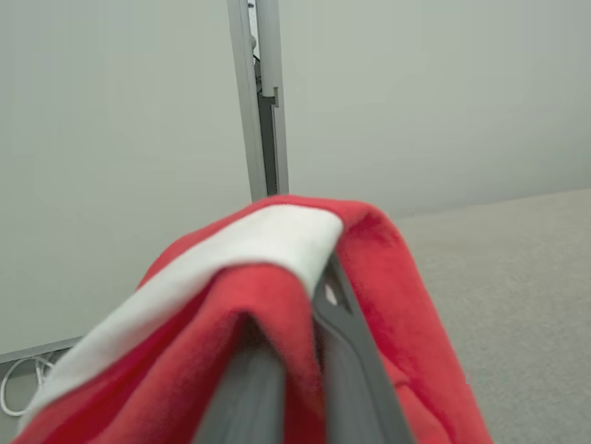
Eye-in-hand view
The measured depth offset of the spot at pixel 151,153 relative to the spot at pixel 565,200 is 5.3 inches.
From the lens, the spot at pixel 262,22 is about 24.0 inches away.
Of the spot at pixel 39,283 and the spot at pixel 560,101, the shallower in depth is the spot at pixel 39,283.
